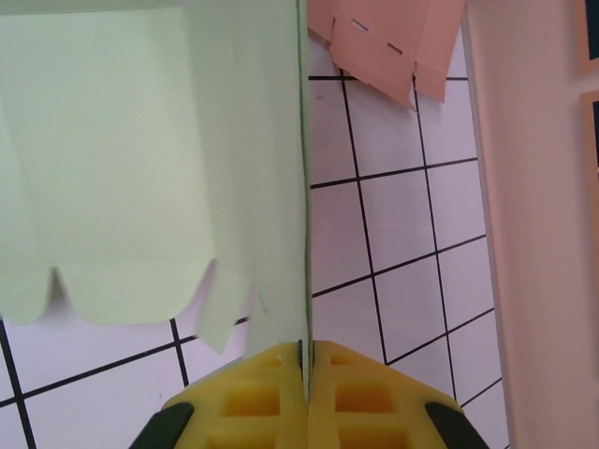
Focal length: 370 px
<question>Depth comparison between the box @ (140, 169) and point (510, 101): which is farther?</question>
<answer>Point (510, 101) is deeper.</answer>
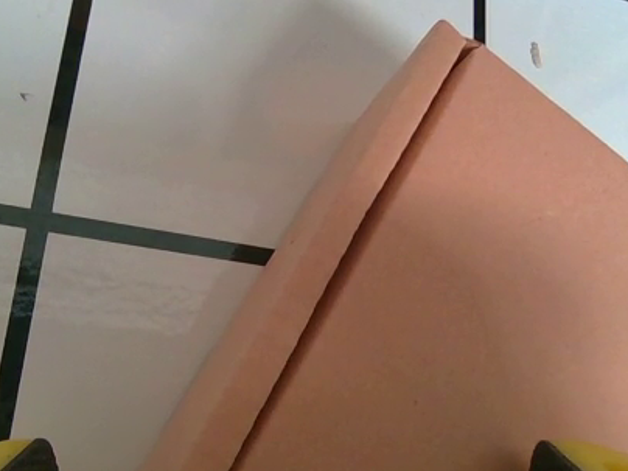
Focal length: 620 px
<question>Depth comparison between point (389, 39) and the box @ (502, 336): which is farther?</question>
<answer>Point (389, 39) is deeper.</answer>
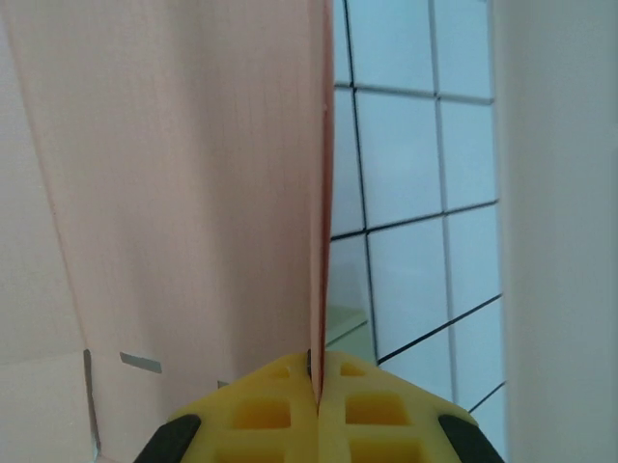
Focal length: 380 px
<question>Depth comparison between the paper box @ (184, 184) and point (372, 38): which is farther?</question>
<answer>Point (372, 38) is deeper.</answer>
